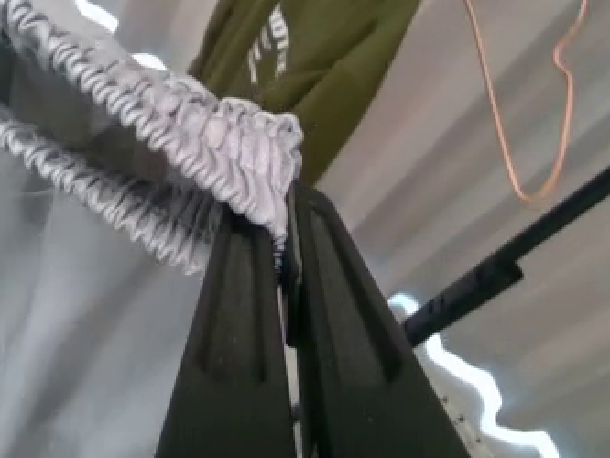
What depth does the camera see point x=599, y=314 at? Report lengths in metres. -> Estimated at 1.321 m.
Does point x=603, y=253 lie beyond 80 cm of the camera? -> yes
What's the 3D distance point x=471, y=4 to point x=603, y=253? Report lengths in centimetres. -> Best guess: 55.4 cm.
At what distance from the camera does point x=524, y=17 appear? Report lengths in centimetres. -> About 110.9 cm.
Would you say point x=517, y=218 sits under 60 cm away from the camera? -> no
